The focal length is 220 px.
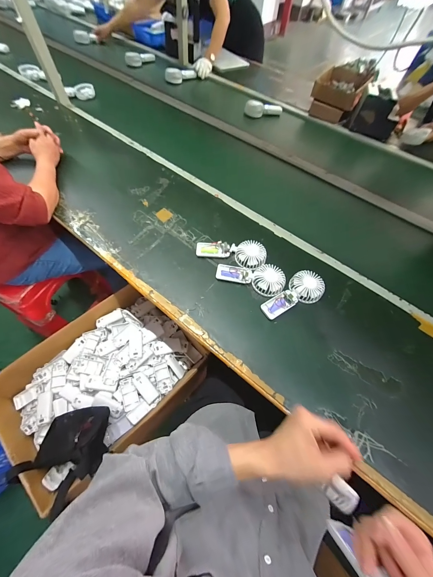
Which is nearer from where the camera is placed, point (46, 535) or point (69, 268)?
point (46, 535)

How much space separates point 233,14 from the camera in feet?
4.146

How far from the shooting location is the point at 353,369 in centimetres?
51.2

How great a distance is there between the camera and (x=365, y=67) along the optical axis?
3.436ft

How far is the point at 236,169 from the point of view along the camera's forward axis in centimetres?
114.2

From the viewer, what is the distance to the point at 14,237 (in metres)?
0.657

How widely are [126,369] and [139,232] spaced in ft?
1.430

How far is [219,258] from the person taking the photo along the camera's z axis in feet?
2.073

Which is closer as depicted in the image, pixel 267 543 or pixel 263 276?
pixel 267 543

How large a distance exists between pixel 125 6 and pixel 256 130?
1.125 m

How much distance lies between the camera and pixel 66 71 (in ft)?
3.306

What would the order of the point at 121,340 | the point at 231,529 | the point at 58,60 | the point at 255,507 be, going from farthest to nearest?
the point at 58,60
the point at 121,340
the point at 255,507
the point at 231,529

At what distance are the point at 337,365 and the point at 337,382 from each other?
0.039m

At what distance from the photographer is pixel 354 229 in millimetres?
992

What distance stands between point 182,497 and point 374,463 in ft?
1.265

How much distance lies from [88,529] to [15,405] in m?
0.709

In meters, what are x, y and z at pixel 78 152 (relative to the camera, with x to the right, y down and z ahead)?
(-0.517, -0.511, 0.835)

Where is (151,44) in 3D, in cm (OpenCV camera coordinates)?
(-39.8, -148.8, 136.0)

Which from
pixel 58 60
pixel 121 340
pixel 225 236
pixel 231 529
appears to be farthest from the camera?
pixel 58 60

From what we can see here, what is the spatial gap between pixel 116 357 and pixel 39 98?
3.741 feet

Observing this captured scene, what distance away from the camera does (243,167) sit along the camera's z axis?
3.644 feet

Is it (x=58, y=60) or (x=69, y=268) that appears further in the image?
(x=58, y=60)

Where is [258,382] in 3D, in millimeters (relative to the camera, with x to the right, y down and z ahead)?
(95, 209, 498)
